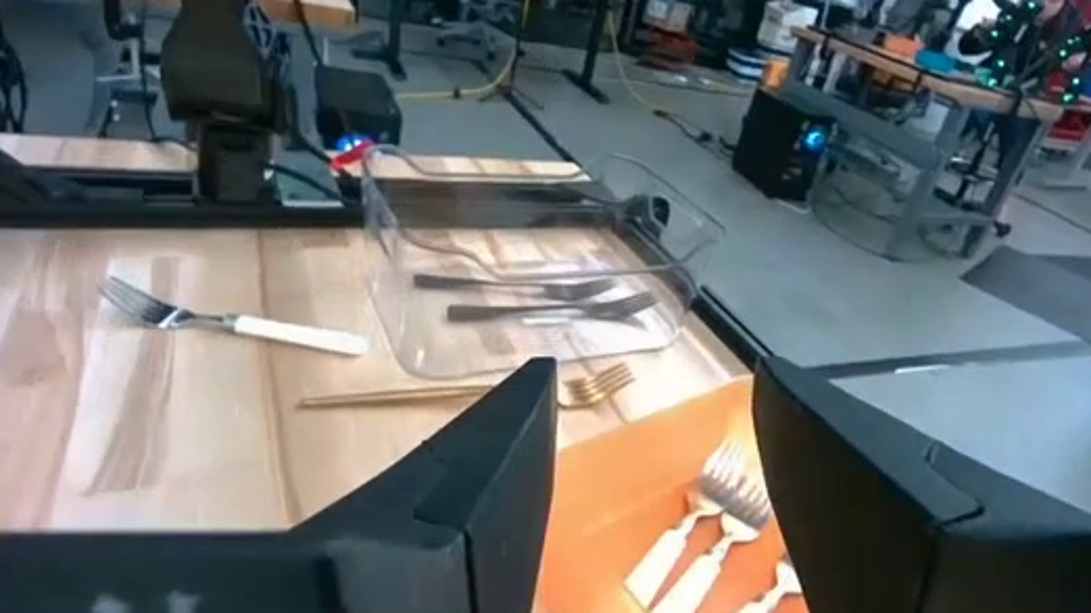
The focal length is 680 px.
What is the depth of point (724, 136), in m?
4.47
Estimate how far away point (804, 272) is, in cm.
289.5
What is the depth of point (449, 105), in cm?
374.3
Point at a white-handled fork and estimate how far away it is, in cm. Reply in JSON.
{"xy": [236, 320], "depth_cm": 45.5}
